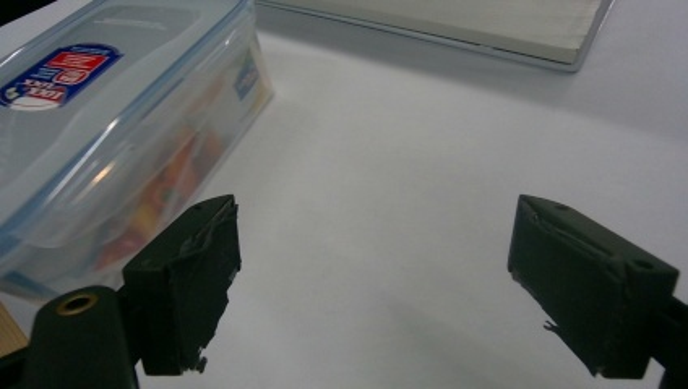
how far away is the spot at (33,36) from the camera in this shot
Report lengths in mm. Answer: 382 millimetres
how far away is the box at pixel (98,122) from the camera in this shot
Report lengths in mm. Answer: 160 millimetres
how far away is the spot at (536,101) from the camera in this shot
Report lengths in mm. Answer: 212 millimetres
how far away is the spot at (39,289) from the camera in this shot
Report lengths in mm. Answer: 149 millimetres
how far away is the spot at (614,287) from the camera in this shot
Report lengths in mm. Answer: 64 millimetres
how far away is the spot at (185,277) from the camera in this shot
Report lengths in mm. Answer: 70 millimetres
